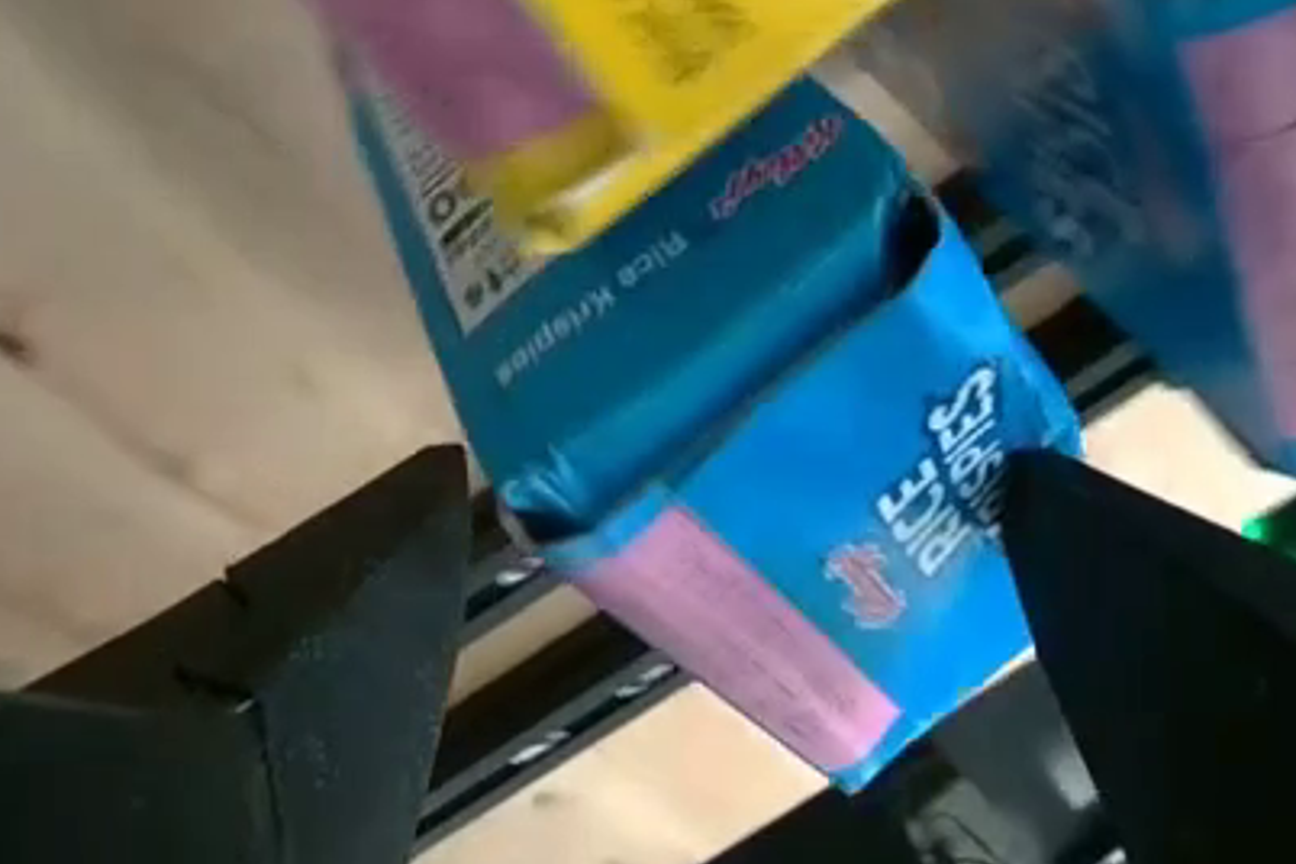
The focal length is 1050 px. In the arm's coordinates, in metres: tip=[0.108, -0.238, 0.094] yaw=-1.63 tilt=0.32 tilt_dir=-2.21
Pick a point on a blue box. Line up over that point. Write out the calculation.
Blue box: at (743, 430)
Where the gripper would land: (768, 494)
Gap right in the image ≈ -0.007 m
Gap up in the image ≈ 0.017 m
Image right, in the arm's axes = (cos(yaw), sin(yaw)) = (cos(-1.63), sin(-1.63)) = (-0.059, -0.998)
Image up, in the arm's axes = (-sin(yaw), cos(yaw)) = (0.998, -0.059)
Move = gap right * image right + gap up * image up = -0.007 * (-0.059, -0.998) + 0.017 * (0.998, -0.059) = (0.017, 0.006) m
Goal = tip + move = (0.108, -0.238) + (0.017, 0.006) = (0.125, -0.232) m
Length of the move = sqrt(0.017^2 + 0.006^2) = 0.018 m
Lined up already (within 0.02 m)? 0.018 < 0.02, so yes
